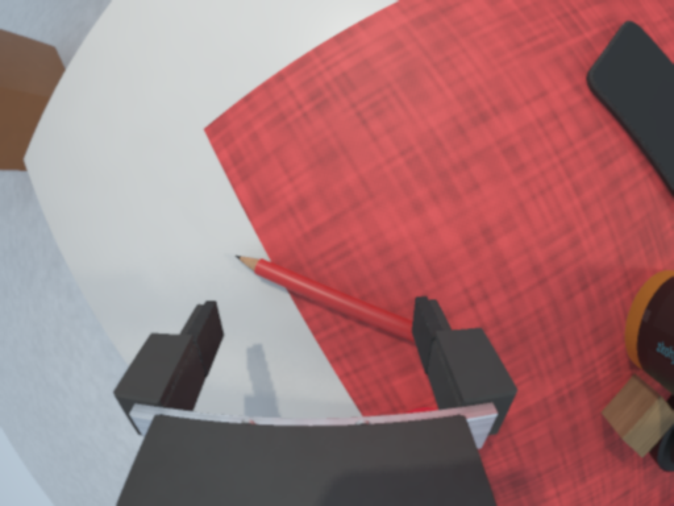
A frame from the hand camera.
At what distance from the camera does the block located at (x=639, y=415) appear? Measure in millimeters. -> 125 millimeters.
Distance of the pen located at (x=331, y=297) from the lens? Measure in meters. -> 0.183 meters.
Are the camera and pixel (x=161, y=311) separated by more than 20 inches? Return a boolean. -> False
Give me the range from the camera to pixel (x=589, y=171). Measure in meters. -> 0.150 meters.
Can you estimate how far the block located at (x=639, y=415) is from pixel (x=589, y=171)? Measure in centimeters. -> 15.1 centimeters.
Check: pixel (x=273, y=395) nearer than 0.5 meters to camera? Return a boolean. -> True
